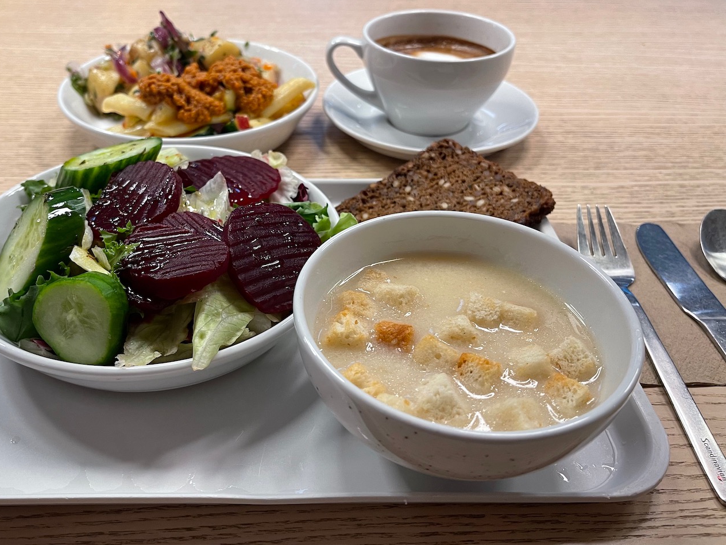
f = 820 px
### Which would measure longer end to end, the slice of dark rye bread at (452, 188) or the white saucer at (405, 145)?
The white saucer is the bigger object.

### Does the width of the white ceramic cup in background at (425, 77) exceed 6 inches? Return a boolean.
false

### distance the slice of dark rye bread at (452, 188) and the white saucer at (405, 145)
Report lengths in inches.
Around 3.8 inches, point to point.

